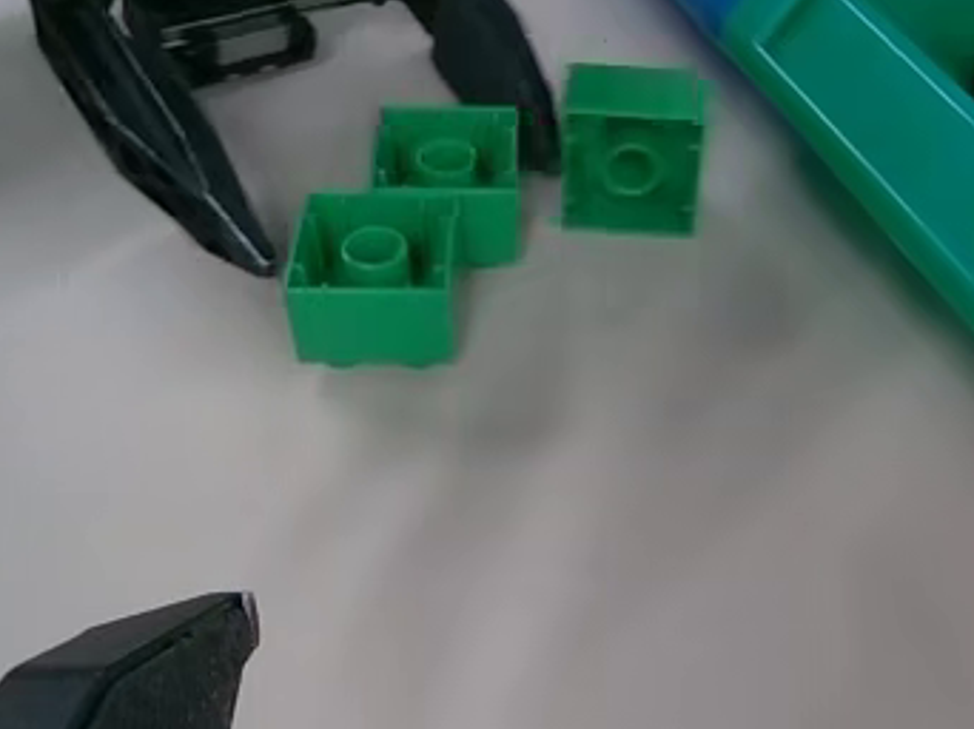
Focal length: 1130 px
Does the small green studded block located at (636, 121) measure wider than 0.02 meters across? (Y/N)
Y.

